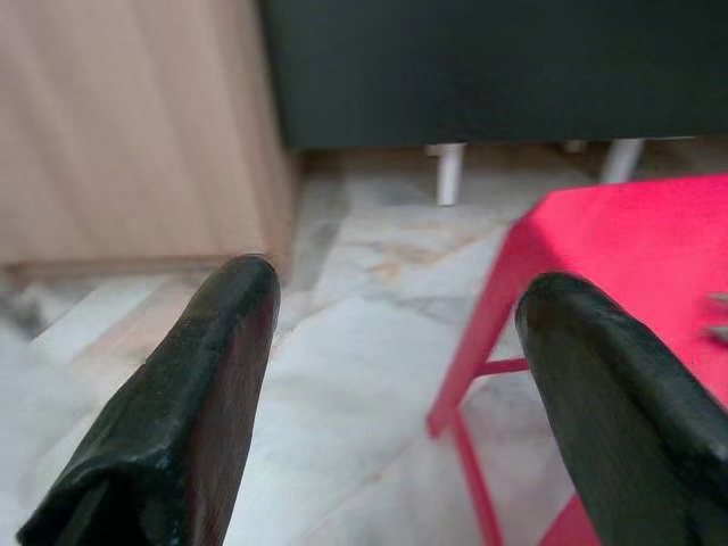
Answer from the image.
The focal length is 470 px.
1. Find out if the surface at (306, 372) is farther than 60 centimetres from the camera
(yes/no)
yes
2. How much farther off is the surface at (284, 243) than the surface at (8, 510) in centimeters? Tell me briefly.
Roughly 28.0 centimetres.
3. Which one's further back, the surface at (80, 166) or the surface at (176, 365)? Answer in a sentence.
The surface at (80, 166) is more distant.
4. Distance of the surface at (176, 365) relative to the surface at (306, 372) in centimeters? Answer in a sentence.
It comes to 76.0 centimetres.
